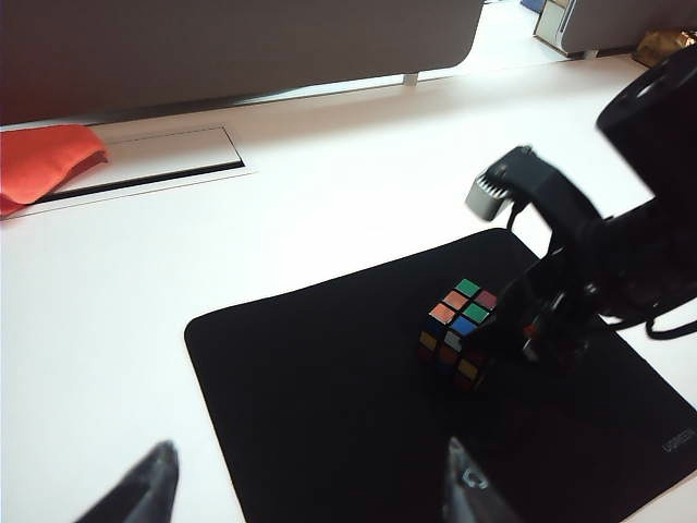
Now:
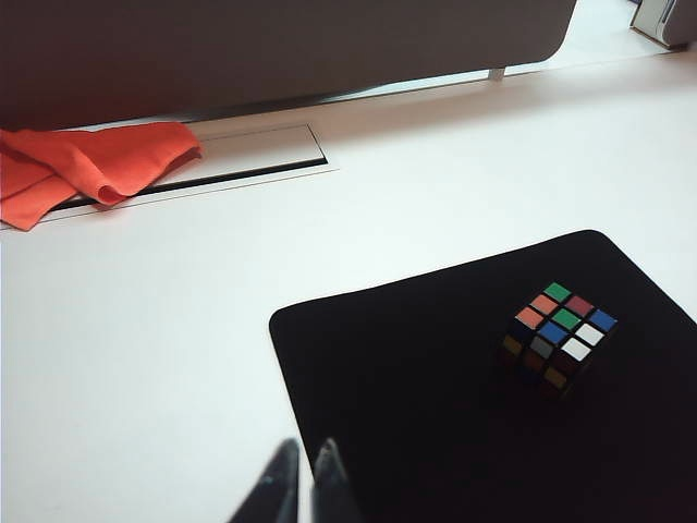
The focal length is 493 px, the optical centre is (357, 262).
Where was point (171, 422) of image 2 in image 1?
[79, 443]
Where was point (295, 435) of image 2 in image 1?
[214, 446]
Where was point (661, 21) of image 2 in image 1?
[560, 30]
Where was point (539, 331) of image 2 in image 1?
[451, 326]
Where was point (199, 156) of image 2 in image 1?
[106, 160]
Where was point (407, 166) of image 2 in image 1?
[326, 168]
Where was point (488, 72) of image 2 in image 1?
[402, 77]
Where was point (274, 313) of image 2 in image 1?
[191, 322]
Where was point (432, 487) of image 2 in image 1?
[355, 486]
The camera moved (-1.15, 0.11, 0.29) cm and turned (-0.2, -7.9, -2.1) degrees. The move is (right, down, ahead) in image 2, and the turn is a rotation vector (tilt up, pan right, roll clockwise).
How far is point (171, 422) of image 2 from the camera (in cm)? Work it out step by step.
In image 1: (79, 443)
Lens distortion: small
With the camera's turn undone = (79, 443) rotated by (0.2, 7.9, 2.1) degrees = (157, 421)
Shift in x = 157 - 171 = -14 px
Pixels from centre = 157 - 357 = -200 px
Depth = (focal length * move right - pixels from centre * move ahead) / shift = (493 * (-1.15) - (-200) * 0.29) / (-14) = (-566.95 - (-58)) / (-14) = -508.95 / (-14) = 36.4 cm
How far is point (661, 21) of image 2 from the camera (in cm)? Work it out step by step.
In image 1: (560, 30)
Lens distortion: small
With the camera's turn undone = (560, 30) rotated by (0.2, 7.9, 2.1) degrees = (655, 21)
Shift in x = 655 - 661 = -6 px, too small to triangulate
Depth by eye ≈ 81.5 cm
